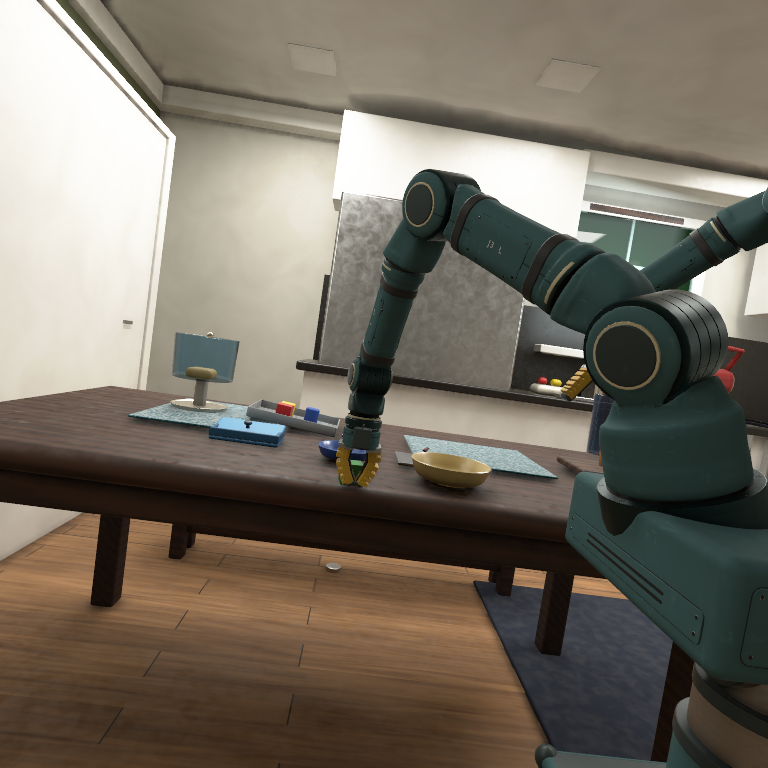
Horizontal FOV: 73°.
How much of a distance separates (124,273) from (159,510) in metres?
2.126

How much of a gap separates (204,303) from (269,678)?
3.066 m

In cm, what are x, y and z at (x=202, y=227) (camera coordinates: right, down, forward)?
(-140.7, -121.3, 399.2)

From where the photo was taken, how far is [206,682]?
1539 millimetres

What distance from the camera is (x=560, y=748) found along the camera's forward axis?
57.11 inches

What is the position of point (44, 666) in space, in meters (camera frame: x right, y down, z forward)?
(-0.993, 0.826, 1.506)

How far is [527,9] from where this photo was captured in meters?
2.477

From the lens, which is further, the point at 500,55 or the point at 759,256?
the point at 759,256

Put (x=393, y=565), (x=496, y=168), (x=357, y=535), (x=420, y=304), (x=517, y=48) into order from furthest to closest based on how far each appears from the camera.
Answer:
1. (x=496, y=168)
2. (x=420, y=304)
3. (x=517, y=48)
4. (x=393, y=565)
5. (x=357, y=535)

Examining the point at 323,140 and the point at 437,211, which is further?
the point at 323,140

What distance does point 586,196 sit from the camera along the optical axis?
4.100 metres

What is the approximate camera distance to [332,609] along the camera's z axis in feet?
6.796

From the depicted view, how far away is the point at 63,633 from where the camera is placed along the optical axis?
1670 mm

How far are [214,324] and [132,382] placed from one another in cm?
112.7

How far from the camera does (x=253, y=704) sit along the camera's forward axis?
4.845 feet

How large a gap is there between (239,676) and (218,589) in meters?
0.562

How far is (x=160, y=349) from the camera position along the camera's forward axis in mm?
4041

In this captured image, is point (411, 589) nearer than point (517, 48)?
Yes

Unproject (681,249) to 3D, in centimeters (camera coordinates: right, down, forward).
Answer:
(53.2, -24.1, 92.1)

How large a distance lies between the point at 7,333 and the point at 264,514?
1.517 m

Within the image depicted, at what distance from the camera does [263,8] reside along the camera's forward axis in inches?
108.84

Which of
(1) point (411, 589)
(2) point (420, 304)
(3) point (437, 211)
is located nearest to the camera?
(3) point (437, 211)

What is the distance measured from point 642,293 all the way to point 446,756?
1386 millimetres
